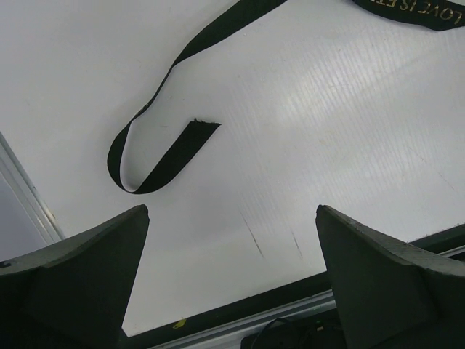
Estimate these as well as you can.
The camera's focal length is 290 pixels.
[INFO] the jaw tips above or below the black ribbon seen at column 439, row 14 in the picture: below
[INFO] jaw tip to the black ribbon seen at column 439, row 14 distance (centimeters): 25.7
